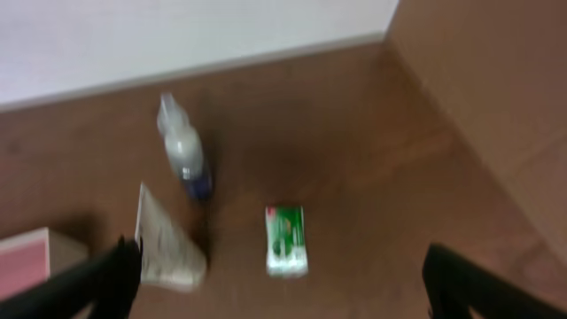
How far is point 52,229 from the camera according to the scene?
42.1 cm

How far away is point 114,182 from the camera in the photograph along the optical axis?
46.6cm

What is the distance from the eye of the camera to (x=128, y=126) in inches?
20.56

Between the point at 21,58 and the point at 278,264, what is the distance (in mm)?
523

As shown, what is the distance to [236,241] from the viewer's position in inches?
16.94

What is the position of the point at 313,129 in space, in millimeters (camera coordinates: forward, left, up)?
(544, -61, 54)

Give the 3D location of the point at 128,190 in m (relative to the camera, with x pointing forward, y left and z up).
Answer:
(0.460, 0.245, -0.051)

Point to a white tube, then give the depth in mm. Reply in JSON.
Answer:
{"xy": [168, 244], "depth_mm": 274}

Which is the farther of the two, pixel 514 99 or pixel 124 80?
pixel 124 80

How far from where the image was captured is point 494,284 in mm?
65

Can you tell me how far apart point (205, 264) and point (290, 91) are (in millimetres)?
366

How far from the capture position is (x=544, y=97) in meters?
0.42

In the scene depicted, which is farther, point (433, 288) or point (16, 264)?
point (16, 264)

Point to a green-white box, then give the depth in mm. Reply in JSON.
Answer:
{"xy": [287, 239], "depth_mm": 407}

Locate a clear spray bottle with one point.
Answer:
[184, 145]

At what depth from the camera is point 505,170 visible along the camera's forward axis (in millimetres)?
502

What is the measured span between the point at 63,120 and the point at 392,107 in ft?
2.07

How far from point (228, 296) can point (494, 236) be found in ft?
1.40

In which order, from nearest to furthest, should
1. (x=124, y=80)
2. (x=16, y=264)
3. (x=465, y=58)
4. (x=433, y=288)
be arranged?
(x=433, y=288) < (x=16, y=264) < (x=465, y=58) < (x=124, y=80)

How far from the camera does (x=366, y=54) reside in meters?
0.67
